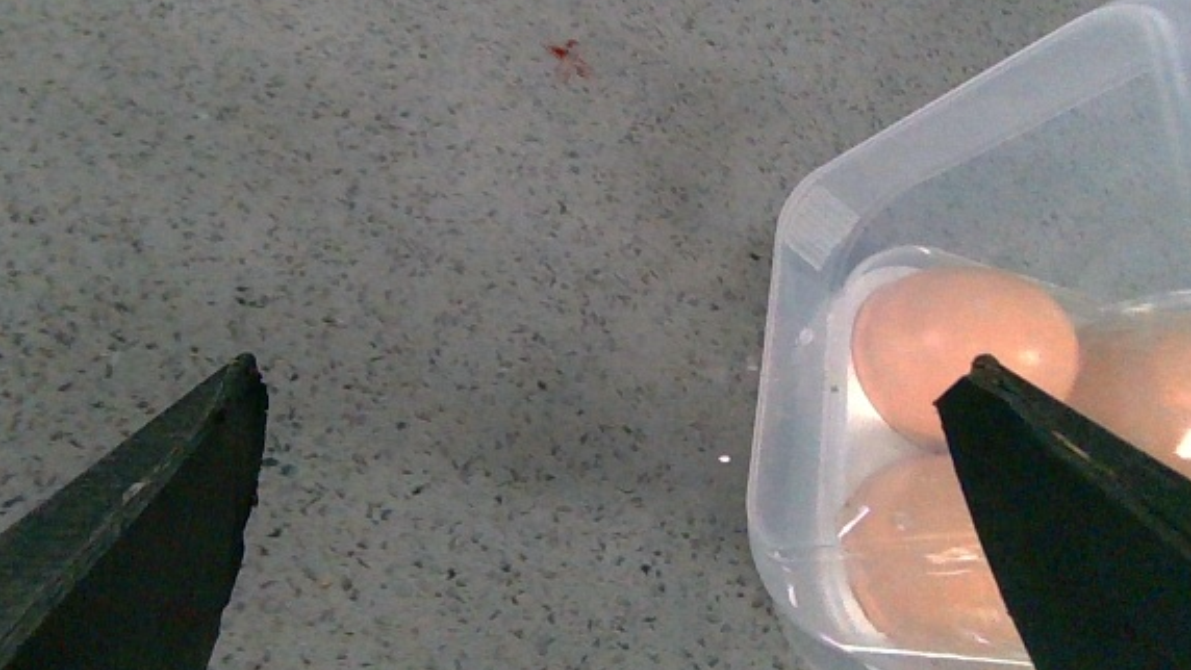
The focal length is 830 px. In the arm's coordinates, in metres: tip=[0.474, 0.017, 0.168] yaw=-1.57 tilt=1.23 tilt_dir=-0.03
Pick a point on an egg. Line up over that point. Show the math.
Egg: pixel (927, 323)
Going straight down, the gripper lands at: (508, 617)
Gap right in the picture ≈ 0.079 m
Gap up in the picture ≈ 0.045 m
Picture right, in the arm's axes = (cos(yaw), sin(yaw)) = (cos(-1.57), sin(-1.57)) = (0.001, -1.000)
Picture up, in the arm's axes = (-sin(yaw), cos(yaw)) = (1.000, 0.001)
Move = gap right * picture right + gap up * picture up = 0.079 * (0.001, -1.000) + 0.045 * (1.000, 0.001) = (0.045, -0.079) m
Target = tip + move = (0.474, 0.017) + (0.045, -0.079) = (0.519, -0.062) m
Length of the move = sqrt(0.045^2 + (-0.079)^2) = 0.091 m
Lined up to begin with (within 0.02 m)? 0.091 >= 0.02, so no
